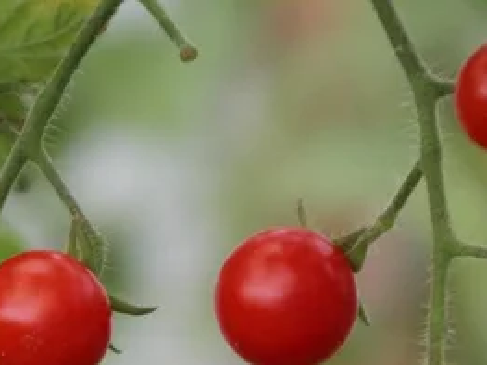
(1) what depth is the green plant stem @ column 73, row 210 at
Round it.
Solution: About 0.41 meters.
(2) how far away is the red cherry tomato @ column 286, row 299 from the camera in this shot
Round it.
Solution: About 0.40 meters.
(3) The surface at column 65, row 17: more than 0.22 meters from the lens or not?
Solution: Yes.
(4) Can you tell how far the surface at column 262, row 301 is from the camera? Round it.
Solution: About 0.41 meters.
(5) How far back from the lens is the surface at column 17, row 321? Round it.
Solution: About 0.40 meters.
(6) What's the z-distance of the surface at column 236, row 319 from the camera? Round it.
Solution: About 0.41 meters.
